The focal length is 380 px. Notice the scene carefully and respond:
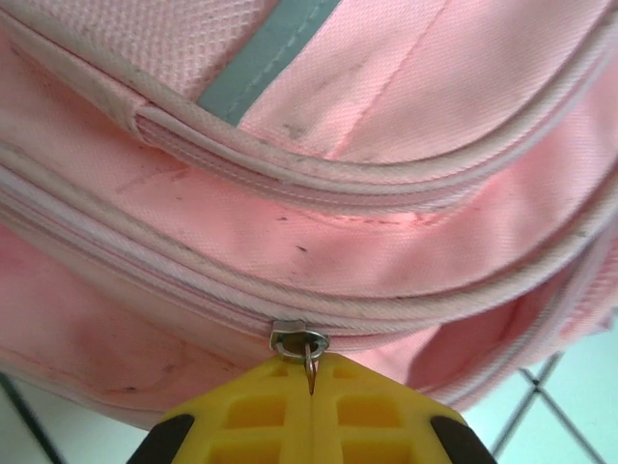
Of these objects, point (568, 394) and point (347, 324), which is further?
point (568, 394)

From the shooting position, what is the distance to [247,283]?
0.087 meters

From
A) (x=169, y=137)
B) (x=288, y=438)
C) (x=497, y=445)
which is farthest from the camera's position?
(x=497, y=445)

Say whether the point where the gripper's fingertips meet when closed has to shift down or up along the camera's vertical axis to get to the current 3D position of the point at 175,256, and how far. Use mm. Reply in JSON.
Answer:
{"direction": "up", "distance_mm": 29}

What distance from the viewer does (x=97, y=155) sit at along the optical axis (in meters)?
0.086

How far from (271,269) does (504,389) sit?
186mm

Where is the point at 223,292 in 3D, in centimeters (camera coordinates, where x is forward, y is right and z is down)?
(8.6, -1.9, 1.3)

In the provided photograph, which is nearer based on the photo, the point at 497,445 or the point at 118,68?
the point at 118,68

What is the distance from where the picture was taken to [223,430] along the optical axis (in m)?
0.060

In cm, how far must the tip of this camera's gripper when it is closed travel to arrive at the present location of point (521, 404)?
17.7

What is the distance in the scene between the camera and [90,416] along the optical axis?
0.489 feet

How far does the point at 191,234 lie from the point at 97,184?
0.077 feet

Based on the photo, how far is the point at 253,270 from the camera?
8.9cm

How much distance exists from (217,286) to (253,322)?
0.012 meters

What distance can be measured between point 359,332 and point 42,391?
0.133 m

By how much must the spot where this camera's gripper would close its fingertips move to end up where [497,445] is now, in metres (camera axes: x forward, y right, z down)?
(0.104, 0.098, 0.076)

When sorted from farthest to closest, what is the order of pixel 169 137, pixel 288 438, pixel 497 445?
pixel 497 445
pixel 169 137
pixel 288 438

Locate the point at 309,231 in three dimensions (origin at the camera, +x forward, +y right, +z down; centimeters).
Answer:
(9.3, 0.1, -0.1)

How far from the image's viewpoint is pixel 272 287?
0.288 feet

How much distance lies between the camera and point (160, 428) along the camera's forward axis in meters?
0.061

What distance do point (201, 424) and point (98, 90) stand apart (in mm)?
65

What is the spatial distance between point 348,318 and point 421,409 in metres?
0.028

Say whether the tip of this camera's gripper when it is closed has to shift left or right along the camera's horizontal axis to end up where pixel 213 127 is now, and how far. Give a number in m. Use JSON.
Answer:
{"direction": "left", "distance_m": 0.020}

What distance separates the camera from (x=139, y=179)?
0.087 m

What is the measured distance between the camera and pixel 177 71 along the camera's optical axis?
0.257ft

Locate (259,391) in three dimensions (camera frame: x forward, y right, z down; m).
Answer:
(0.072, -0.009, 0.030)
